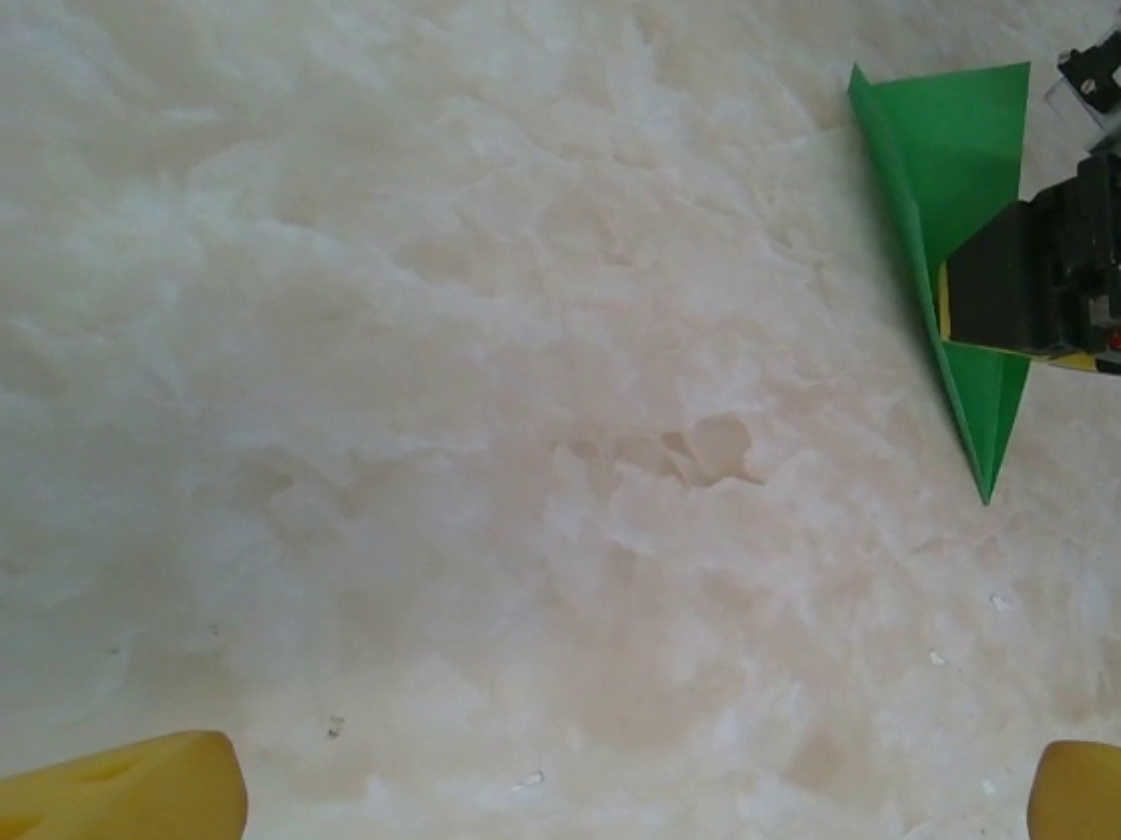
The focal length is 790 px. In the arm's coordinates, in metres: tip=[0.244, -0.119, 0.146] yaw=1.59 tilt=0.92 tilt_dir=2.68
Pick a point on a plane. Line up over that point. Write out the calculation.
Plane: pixel (967, 161)
Spot straight below the gripper: (361, 766)
Error right in the picture ≈ 0.233 m
Error up in the picture ≈ 0.263 m
Picture right, in the arm's axes = (cos(yaw), sin(yaw)) = (cos(1.59), sin(1.59)) = (-0.019, 1.000)
Picture up, in the arm's axes = (-sin(yaw), cos(yaw)) = (-1.000, -0.019)
Move = error right × picture right + error up × picture up = 0.233 × (-0.019, 1.000) + 0.263 × (-1.000, -0.019) = (-0.267, 0.228) m
Goal = tip + move = (0.244, -0.119) + (-0.267, 0.228) = (-0.023, 0.109) m
Distance to move = √((-0.267)² + 0.228²) = 0.351 m
Already lined up (within 0.02 m)? 0.351 ≥ 0.02, so no
